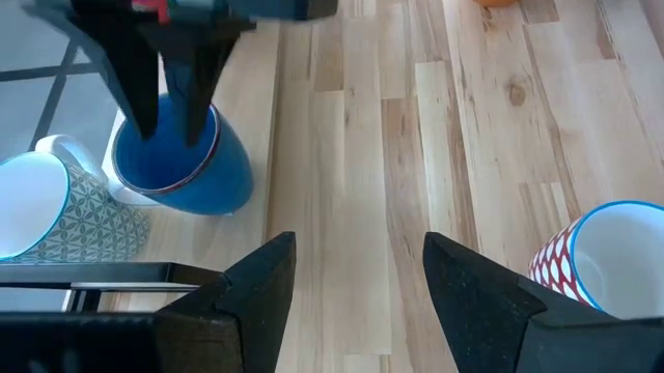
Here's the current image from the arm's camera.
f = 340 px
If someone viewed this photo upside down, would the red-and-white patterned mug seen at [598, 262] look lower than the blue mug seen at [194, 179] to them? No
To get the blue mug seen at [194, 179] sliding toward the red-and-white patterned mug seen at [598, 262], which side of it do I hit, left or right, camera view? Left
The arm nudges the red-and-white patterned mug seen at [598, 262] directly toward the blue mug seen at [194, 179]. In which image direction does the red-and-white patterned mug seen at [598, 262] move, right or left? Left
